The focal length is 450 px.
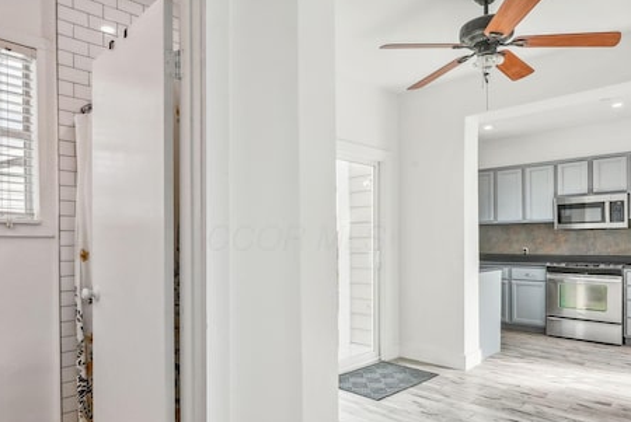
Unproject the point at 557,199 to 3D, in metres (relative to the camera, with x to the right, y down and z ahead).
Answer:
(3.14, -0.13, 6.01)

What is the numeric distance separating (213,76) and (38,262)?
155 cm

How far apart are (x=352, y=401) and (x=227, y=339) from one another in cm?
222

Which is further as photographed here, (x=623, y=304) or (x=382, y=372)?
(x=623, y=304)

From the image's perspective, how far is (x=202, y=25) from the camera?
145 cm

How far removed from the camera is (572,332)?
548 centimetres

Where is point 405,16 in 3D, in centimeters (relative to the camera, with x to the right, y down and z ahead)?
(62, -134, 322)

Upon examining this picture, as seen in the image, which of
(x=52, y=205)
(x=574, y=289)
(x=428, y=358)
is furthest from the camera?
(x=574, y=289)

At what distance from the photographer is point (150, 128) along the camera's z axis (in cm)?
159

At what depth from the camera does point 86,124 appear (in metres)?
2.34

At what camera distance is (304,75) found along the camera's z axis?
73.7 inches

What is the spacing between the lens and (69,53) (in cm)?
243

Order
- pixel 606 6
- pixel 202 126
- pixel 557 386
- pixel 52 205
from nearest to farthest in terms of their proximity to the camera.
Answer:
pixel 202 126 → pixel 52 205 → pixel 606 6 → pixel 557 386

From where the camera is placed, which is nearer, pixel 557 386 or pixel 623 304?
pixel 557 386

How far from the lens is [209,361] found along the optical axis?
1.40m

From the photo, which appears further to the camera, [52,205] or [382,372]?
[382,372]

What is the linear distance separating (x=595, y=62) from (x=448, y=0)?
57.0 inches

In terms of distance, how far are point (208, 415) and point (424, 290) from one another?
347cm

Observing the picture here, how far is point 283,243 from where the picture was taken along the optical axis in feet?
5.54

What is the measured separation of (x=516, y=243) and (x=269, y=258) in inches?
237

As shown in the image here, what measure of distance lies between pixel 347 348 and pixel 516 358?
1747 millimetres

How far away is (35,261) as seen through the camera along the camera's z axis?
2.25 meters

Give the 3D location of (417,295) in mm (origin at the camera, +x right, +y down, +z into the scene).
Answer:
(1035, 870, 4602)
